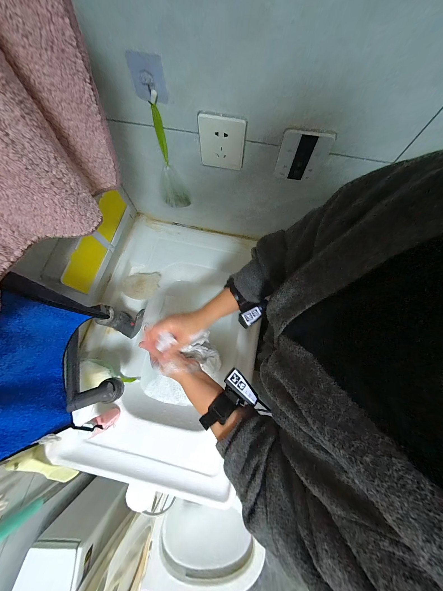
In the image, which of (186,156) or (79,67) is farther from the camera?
(186,156)

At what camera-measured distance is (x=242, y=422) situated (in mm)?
301

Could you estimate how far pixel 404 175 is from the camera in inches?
7.33

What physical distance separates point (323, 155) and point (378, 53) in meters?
0.12

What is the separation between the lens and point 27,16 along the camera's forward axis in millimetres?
145

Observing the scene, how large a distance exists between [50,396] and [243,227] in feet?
2.02

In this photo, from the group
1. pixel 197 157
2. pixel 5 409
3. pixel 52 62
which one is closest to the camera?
pixel 52 62

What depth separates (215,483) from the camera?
45.2 cm

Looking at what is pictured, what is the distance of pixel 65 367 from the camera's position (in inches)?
14.08

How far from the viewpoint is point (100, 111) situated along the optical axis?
21.4 cm

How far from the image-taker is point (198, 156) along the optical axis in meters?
0.41

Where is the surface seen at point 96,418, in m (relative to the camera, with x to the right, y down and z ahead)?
(-0.280, 0.277, 0.426)

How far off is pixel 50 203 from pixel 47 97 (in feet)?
0.34

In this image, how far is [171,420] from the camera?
519 mm

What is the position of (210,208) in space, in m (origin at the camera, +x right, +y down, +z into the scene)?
(-0.034, -0.264, 0.578)

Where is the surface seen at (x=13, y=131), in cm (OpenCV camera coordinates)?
(-16.5, -13.0, 15.1)

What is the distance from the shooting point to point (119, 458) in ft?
1.53

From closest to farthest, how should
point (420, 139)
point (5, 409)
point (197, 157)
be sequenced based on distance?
point (5, 409)
point (420, 139)
point (197, 157)

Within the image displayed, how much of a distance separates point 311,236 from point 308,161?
0.20 meters

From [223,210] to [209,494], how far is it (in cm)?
72.6

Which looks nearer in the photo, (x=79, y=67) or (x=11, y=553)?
(x=79, y=67)

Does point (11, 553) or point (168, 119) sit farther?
point (11, 553)

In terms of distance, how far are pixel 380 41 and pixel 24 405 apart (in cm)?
67.9
